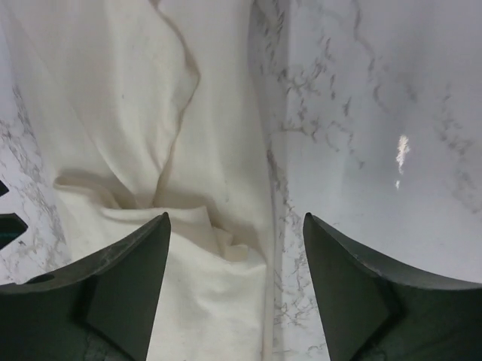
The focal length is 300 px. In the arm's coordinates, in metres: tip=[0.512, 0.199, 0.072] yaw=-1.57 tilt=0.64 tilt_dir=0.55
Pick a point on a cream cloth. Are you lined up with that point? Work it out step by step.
Cream cloth: pixel (108, 80)
Going straight down, the gripper lands at: (264, 188)
Offset right in the image ~ -0.114 m
Offset up in the image ~ 0.069 m
Image right, in the arm's axes = (cos(yaw), sin(yaw)) = (cos(-1.57), sin(-1.57)) = (0.001, -1.000)
Image up, in the arm's axes = (-sin(yaw), cos(yaw)) = (1.000, 0.001)
Move = offset right * image right + offset up * image up = -0.114 * (0.001, -1.000) + 0.069 * (1.000, 0.001) = (0.069, 0.114) m
Goal = tip + move = (0.512, 0.199) + (0.069, 0.114) = (0.581, 0.313) m
Length of the move = sqrt(0.069**2 + 0.114**2) = 0.133 m
Lined up (within 0.02 m)? 0.133 >= 0.02, so no
